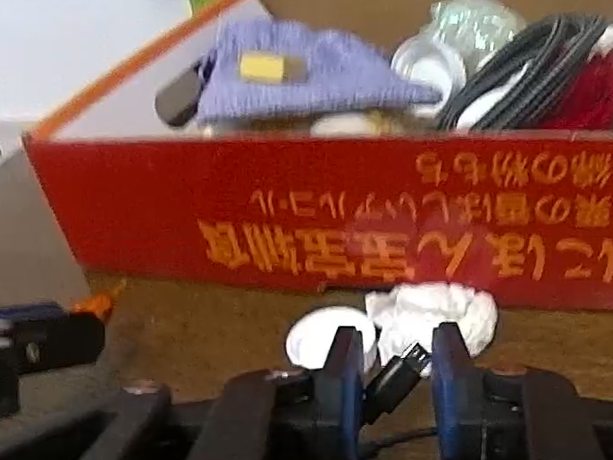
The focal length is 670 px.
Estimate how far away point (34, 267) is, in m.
0.307
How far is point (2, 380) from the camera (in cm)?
13.2
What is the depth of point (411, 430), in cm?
19.3
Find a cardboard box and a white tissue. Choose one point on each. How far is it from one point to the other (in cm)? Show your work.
Cardboard box: at (536, 217), depth ≈ 20.5 cm
White tissue: at (407, 314), depth ≈ 21.3 cm
Difference across the image ≈ 5.1 cm
Depth difference = 21.3 - 20.5 = 0.8 cm
Total distance = sqrt(difference across the image^2 + depth difference^2) = sqrt(5.1^2 + 0.8^2) = 5.2 cm
